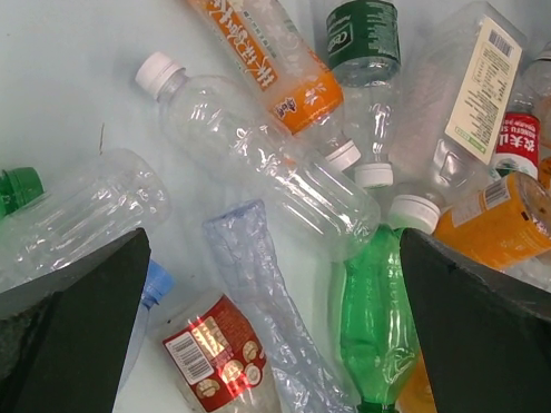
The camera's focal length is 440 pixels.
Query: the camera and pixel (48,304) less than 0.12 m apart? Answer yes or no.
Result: yes
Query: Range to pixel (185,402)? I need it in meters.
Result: 0.313 m
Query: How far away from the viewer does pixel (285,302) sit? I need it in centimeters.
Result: 31.2 cm
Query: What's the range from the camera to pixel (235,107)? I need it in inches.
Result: 12.4 in
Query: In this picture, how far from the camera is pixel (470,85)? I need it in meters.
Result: 0.367 m
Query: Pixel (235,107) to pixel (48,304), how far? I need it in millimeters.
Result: 244 mm
